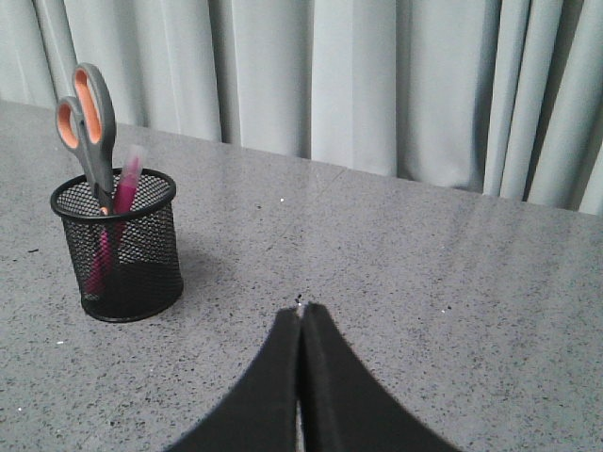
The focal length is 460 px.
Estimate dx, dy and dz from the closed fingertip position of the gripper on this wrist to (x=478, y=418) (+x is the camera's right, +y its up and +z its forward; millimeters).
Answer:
(109, -96, 177)

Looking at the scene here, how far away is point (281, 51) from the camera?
64.7 centimetres

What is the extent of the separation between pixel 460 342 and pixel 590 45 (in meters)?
0.384

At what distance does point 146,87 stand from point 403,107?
17.17 inches

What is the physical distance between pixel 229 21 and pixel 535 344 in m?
0.569

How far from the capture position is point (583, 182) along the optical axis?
0.581 m

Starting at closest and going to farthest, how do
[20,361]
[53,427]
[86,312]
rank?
[53,427] < [20,361] < [86,312]

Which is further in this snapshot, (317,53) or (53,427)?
(317,53)

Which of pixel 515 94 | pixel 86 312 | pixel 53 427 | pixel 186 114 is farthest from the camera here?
pixel 186 114

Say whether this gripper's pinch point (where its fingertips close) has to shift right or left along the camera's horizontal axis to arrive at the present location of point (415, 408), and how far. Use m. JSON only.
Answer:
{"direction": "right", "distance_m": 0.071}

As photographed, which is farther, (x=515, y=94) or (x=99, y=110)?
(x=515, y=94)

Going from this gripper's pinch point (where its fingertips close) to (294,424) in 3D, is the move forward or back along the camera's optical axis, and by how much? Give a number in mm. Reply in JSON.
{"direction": "back", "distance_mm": 50}

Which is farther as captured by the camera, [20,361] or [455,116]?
[455,116]

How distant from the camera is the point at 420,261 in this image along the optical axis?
17.86 inches

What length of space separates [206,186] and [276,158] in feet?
0.438

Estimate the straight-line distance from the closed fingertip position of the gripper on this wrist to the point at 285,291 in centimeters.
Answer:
28.8

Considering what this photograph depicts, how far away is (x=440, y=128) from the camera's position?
0.631 meters

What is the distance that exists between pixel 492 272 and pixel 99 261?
343 millimetres

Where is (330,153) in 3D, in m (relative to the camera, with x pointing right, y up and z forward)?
(0.037, 0.093, 0.677)

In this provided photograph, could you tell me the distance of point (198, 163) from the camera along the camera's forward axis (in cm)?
65.1

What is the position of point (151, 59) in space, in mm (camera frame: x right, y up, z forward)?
(-249, 254, 753)

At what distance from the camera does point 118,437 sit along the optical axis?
10.80 inches

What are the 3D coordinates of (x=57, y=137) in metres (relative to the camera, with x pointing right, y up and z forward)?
(-0.381, 0.122, 0.716)

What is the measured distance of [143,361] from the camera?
0.327 m

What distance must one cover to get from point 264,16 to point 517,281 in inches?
18.09

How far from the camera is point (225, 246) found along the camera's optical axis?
1.528 ft

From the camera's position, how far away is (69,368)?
31.9cm
